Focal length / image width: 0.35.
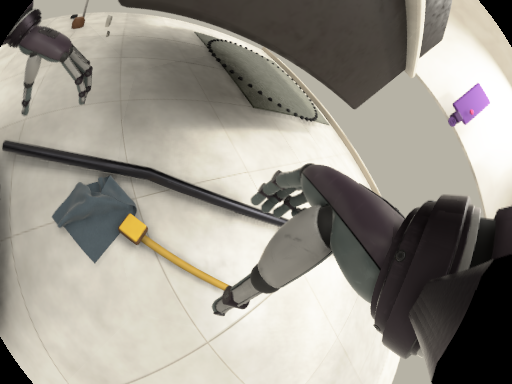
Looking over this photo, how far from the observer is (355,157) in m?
1.657

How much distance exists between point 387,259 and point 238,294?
10.2cm

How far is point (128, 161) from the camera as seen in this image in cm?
39.9

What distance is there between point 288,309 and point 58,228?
67.7cm

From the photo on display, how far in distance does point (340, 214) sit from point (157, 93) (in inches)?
30.69

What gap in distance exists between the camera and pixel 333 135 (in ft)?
5.583

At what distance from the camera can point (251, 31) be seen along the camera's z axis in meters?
0.213

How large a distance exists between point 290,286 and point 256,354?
0.252 metres

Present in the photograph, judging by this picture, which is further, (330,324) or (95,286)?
(330,324)

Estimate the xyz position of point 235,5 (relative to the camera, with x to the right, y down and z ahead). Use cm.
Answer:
(-3.0, -27.2, 15.4)

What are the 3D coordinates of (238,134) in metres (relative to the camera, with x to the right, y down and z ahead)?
(-0.075, -0.248, 0.733)

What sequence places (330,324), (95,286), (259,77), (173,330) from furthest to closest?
(259,77), (330,324), (173,330), (95,286)

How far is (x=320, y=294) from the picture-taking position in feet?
1.899

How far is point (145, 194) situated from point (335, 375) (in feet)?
3.257

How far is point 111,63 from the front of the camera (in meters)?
0.472

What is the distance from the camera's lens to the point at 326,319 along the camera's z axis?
1.750ft

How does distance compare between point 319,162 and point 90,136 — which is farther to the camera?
point 319,162

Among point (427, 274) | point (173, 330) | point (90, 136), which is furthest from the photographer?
point (90, 136)

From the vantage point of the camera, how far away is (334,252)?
6.9 cm

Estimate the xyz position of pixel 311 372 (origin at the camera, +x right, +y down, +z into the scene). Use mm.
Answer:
(199, 648, 375)

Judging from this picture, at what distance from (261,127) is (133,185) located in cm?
67.8

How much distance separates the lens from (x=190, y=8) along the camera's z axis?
0.435ft

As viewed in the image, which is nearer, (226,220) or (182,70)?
(226,220)
